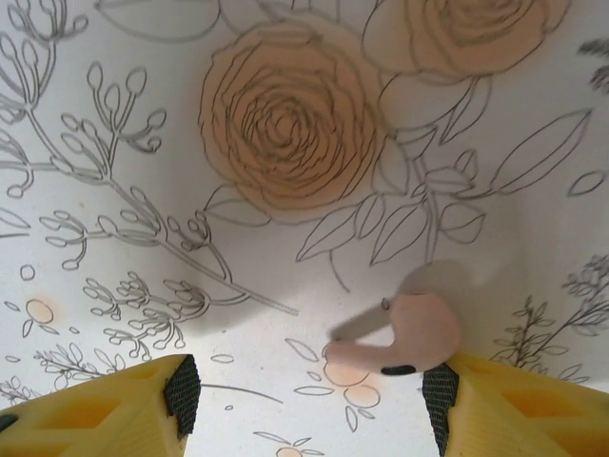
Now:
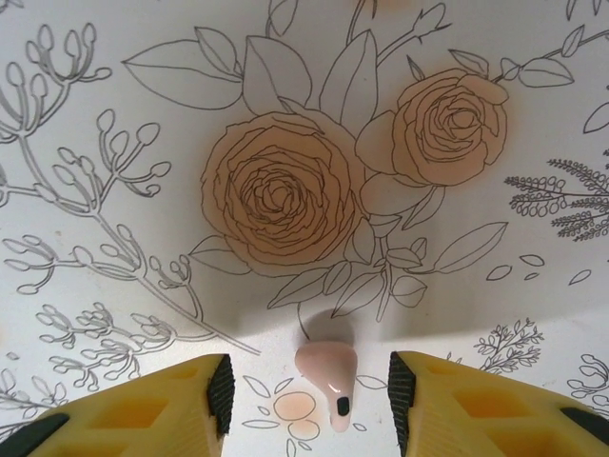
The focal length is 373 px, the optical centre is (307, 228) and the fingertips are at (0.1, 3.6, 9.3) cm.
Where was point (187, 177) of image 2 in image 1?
[185, 123]
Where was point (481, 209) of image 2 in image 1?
[547, 98]
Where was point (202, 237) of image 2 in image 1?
[212, 189]
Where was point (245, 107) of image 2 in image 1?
[226, 26]
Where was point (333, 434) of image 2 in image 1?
[396, 401]
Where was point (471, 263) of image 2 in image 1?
[543, 175]
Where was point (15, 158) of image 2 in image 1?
[29, 134]
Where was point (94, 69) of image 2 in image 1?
[72, 21]
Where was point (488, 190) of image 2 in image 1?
[555, 69]
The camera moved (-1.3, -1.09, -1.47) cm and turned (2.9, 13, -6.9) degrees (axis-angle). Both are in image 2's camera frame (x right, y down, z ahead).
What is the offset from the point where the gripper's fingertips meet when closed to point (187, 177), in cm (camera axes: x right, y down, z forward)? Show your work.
Match in image 1: (185, 123)
Lens distortion: small
With the camera's turn undone = (185, 123) rotated by (-2.9, -13, 6.9) degrees = (99, 113)
Disparity in x = 99 - 187 = -88 px
Pixels from centre = 99 - 307 = -208 px
Depth = (focal length × move right - pixels from centre × move ahead) / disparity = (373 × (-1.3) - (-208) × (-1.47)) / (-88) = (-484.9 - 305.76) / (-88) = -790.66 / (-88) = 9.0 cm
Right of the camera = (x - centre x) × depth / focal length = (187 - 307) × 9.0 / 373 = -2.9 cm
Down from the camera = (y - centre y) × depth / focal length = (177 - 228) × 9.0 / 373 = -1.2 cm
From the fingertips = (right, down, depth) - fingertips = (-2.9, -1.2, 9.0) - (0.1, 3.6, 9.3) = (-3.0, -4.8, -0.3) cm
Between the fingers? no
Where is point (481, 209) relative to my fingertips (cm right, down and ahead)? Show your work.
Match in image 1: (547, 98)
Lens distortion: small
With the camera's turn undone = (547, 98) rotated by (-2.9, -13, 6.9) degrees = (449, 153)
Disparity in y = 153 - 209 = -56 px
Pixels from centre = 153 - 228 = -75 px
Depth = (focal length × move down - pixels from centre × move ahead) / disparity = (373 × (-1.09) - (-75) × (-1.47)) / (-56) = (-406.57 - 110.25) / (-56) = -516.82 / (-56) = 9.2 cm
Right of the camera = (x - centre x) × depth / focal length = (481 - 307) × 9.2 / 373 = 4.3 cm
Down from the camera = (y - centre y) × depth / focal length = (209 - 228) × 9.2 / 373 = -0.5 cm
From the fingertips = (right, down, depth) - fingertips = (4.3, -0.5, 9.2) - (0.1, 3.6, 9.3) = (4.2, -4.1, -0.1) cm
Between the fingers? no
